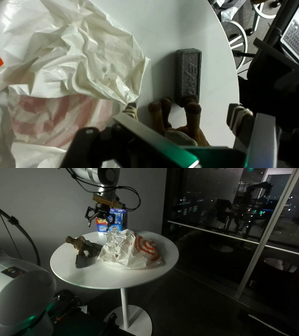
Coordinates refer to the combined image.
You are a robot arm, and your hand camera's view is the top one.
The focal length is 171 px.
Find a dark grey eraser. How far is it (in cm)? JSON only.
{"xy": [189, 72], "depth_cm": 36.6}
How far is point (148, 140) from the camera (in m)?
0.09
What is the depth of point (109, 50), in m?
0.30
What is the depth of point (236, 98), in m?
0.47
